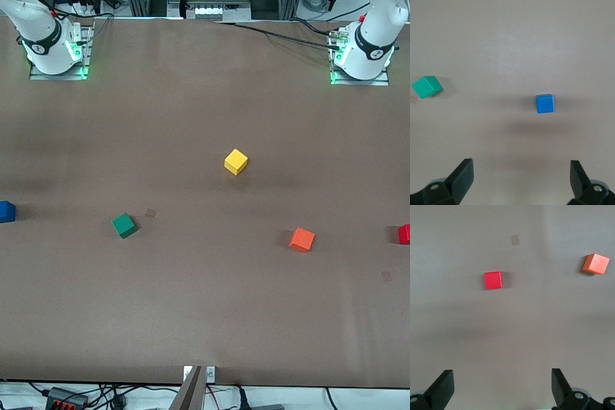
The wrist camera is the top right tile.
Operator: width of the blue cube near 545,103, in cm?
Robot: 5.1 centimeters
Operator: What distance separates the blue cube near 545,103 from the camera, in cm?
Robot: 49.3 centimeters
